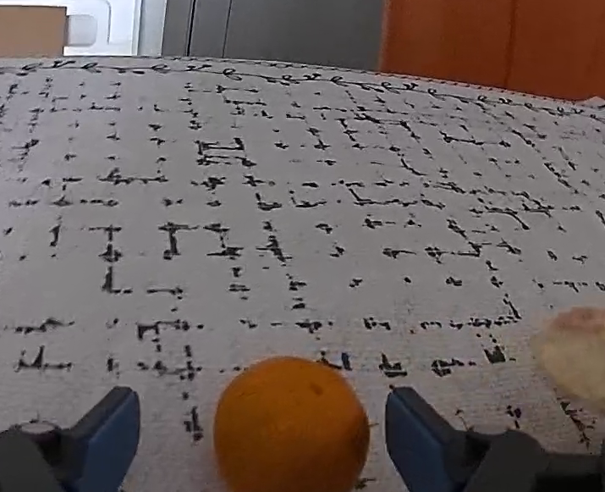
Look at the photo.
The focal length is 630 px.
Input: Would you say the orange @ x=290, y=433 lies more than 8 cm from where the camera is?
a. No
b. Yes
Output: b.
Input: Relative to the worktop @ x=272, y=211, how far back does the point at x=255, y=135 sit?
a. 1.1 cm
b. 6.2 cm
c. 1.9 cm
d. 3.5 cm
Output: b.
Input: Tell me how far into the scene the point at x=305, y=401 sits, measured from the camera.
a. 9.4 cm
b. 15.0 cm
c. 5.8 cm
Output: b.
Input: Between the point at x=469, y=199 and the worktop @ x=272, y=211, what's the distance?
a. 5.0 cm
b. 11.0 cm
Output: b.
Input: The point at x=469, y=199: less than 50 cm from camera?
a. Yes
b. No
Output: a.
Input: which one closer to camera, the point at x=463, y=115 or the point at x=543, y=183?
a. the point at x=463, y=115
b. the point at x=543, y=183
Output: b.
Input: Seen from the camera, which is farther off, the point at x=8, y=241 or the point at x=468, y=443?
a. the point at x=468, y=443
b. the point at x=8, y=241
Output: b.
